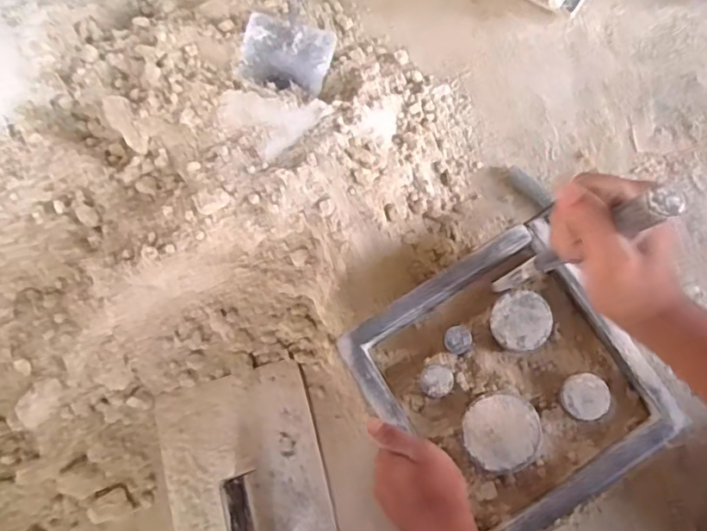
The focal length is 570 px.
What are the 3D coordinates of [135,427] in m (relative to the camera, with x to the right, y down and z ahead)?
(-0.232, 0.177, 0.673)

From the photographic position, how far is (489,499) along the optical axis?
0.514 m

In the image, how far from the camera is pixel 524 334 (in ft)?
1.717

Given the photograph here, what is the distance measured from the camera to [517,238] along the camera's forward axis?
21.32 inches

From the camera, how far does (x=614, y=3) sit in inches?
27.21

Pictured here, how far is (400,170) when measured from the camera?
0.661 m

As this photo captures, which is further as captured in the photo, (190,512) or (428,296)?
(190,512)

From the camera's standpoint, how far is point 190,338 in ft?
2.187

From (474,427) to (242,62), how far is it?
506mm

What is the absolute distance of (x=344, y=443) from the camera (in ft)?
2.103

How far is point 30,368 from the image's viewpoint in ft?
2.164

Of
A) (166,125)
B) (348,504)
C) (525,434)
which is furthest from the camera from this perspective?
(166,125)

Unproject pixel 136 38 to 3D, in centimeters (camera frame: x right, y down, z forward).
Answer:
(-25.1, -27.0, 73.8)

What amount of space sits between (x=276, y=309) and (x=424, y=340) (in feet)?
0.591

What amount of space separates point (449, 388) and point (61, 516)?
1.456 feet

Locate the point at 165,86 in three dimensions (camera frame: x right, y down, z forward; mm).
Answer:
(-205, -202, 695)

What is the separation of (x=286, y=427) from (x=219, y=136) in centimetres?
33.1

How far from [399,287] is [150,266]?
0.254 meters

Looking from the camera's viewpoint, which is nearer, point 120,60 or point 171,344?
point 171,344

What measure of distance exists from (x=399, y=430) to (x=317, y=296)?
0.189 metres

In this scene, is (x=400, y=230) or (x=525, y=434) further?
(x=400, y=230)

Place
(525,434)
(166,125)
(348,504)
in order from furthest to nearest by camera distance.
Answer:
(166,125) → (348,504) → (525,434)

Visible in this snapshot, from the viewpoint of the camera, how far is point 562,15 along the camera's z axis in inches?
27.09
